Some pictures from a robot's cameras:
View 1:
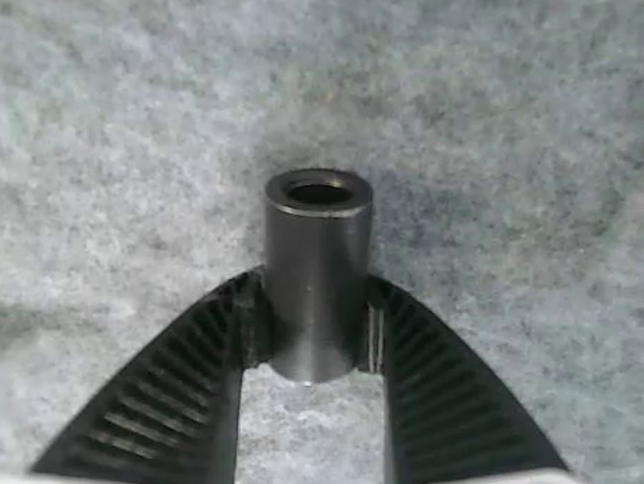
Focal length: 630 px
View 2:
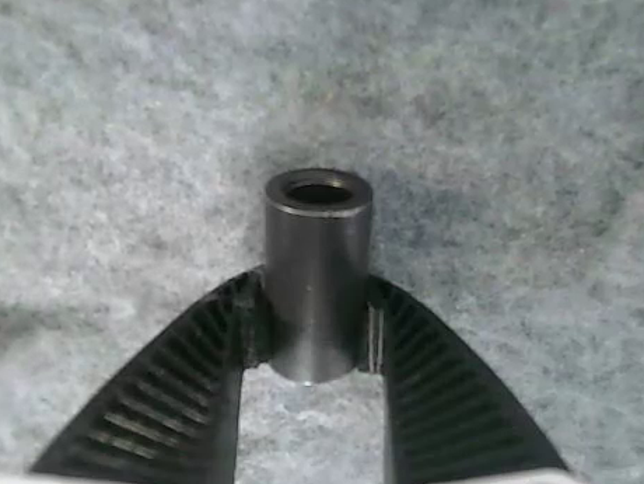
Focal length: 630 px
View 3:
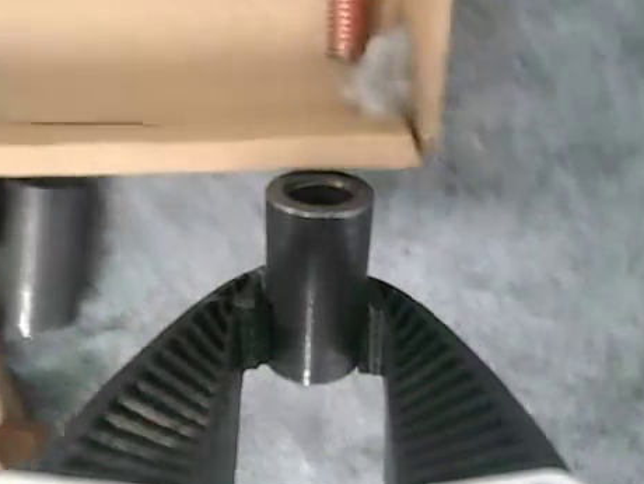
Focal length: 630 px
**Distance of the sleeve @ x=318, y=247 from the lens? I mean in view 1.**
3.9 inches.

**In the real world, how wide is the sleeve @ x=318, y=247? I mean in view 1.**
0.7 inches.

